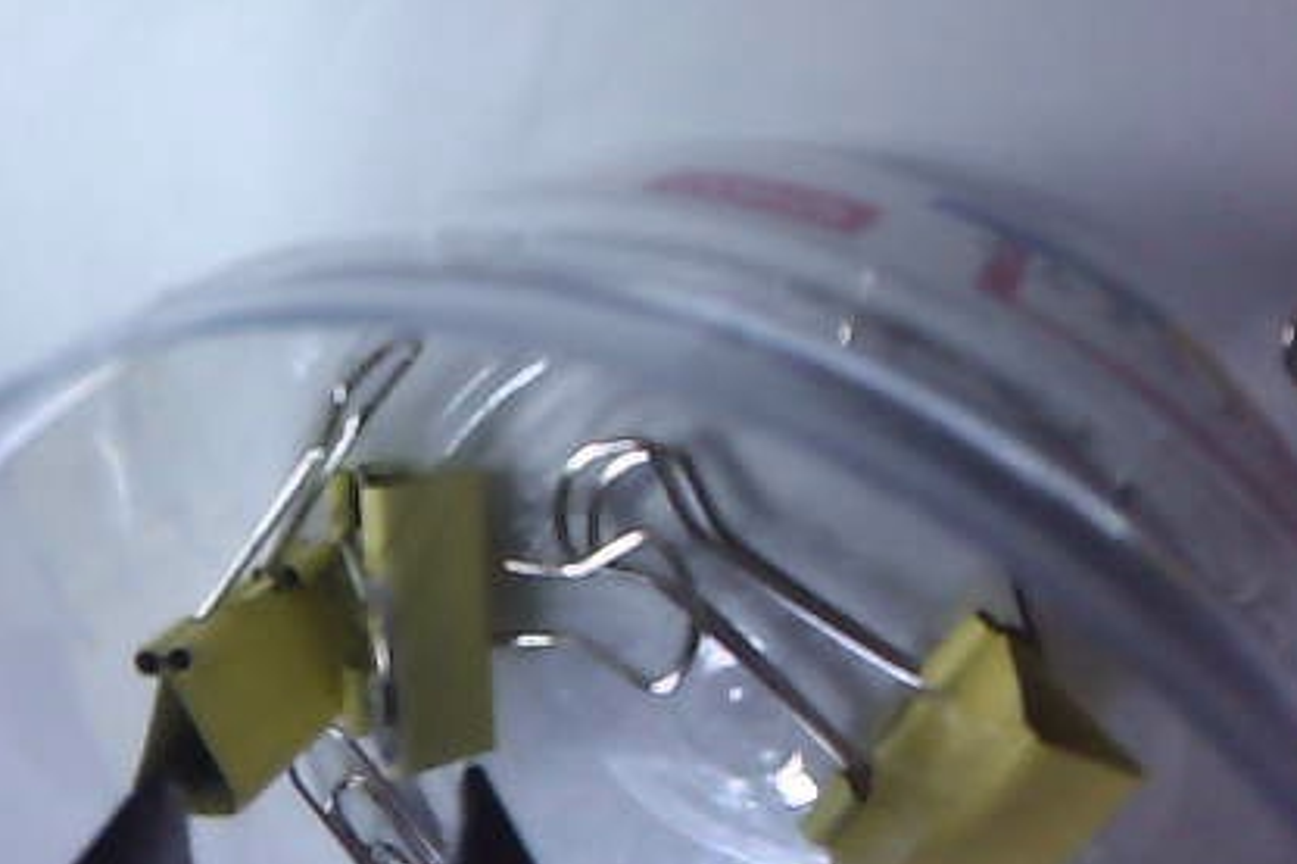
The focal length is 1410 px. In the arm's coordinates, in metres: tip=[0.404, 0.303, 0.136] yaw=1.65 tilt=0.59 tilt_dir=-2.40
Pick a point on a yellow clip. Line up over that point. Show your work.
Yellow clip: at (999, 778)
Spot straight below the gripper: (543, 591)
Offset right in the image ≈ 0.041 m
Offset up in the image ≈ -0.003 m
Image right, in the arm's axes = (cos(yaw), sin(yaw)) = (cos(1.65), sin(1.65)) = (-0.079, 0.997)
Image up, in the arm's axes = (-sin(yaw), cos(yaw)) = (-0.997, -0.079)
Move = offset right × image right + offset up × image up = 0.041 × (-0.079, 0.997) + (-0.003) × (-0.997, -0.079) = (0.000, 0.041) m
Target = tip + move = (0.404, 0.303) + (0.000, 0.041) = (0.404, 0.344) m
Length of the move = √(0.000² + 0.041²) = 0.041 m
Lined up before moving (within 0.02 m)? 0.041 ≥ 0.02, so no
